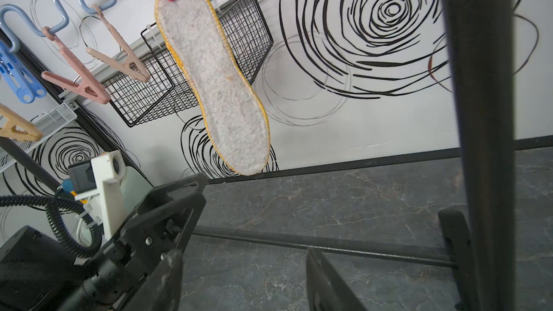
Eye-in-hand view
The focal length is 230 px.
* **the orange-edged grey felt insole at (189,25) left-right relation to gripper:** left
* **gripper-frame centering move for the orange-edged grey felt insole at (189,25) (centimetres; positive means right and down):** [-6.0, -6.9]
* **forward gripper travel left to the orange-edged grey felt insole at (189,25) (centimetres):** 19.4
